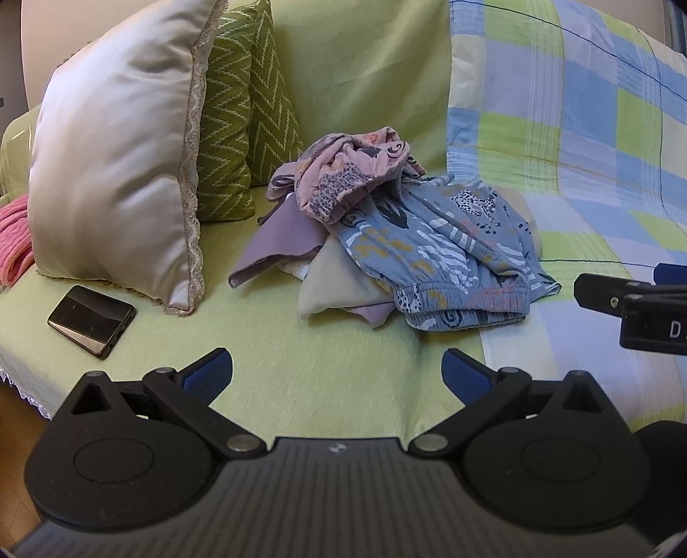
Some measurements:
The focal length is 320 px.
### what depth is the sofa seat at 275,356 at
27.1 cm

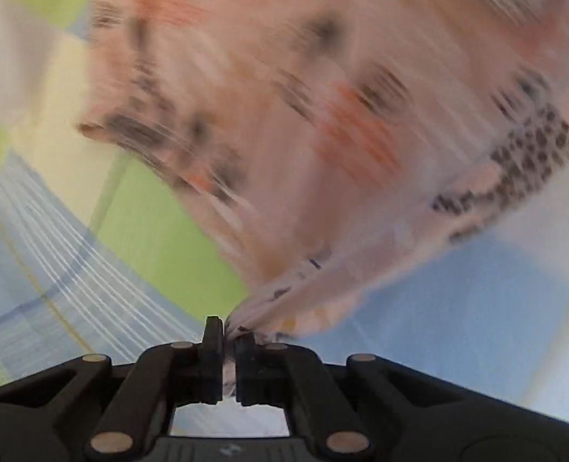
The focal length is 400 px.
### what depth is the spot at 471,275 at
20.0 cm

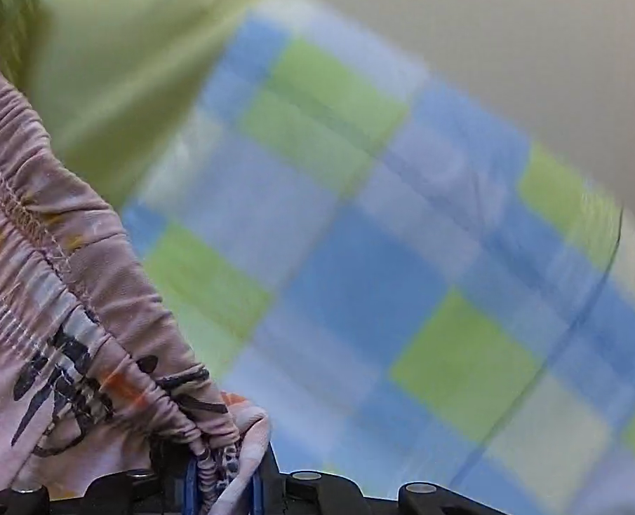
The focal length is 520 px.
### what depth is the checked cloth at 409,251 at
65.6 cm

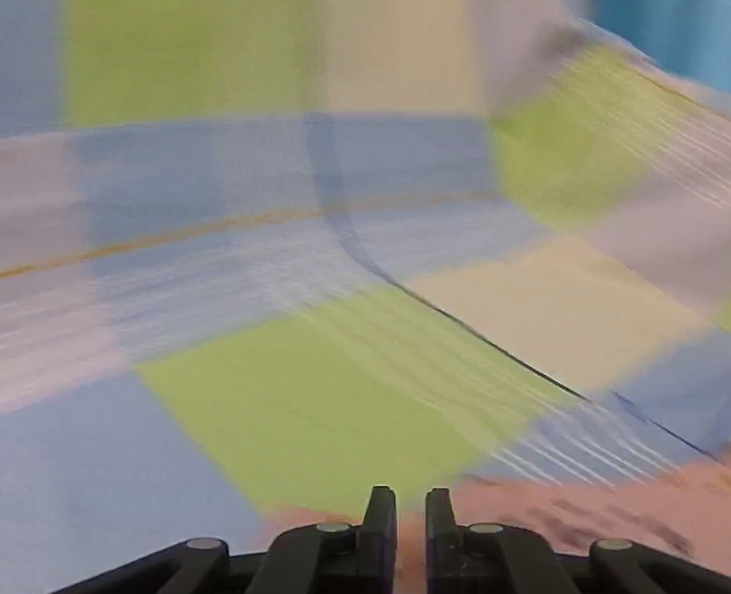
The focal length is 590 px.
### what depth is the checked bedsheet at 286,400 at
27.0 cm

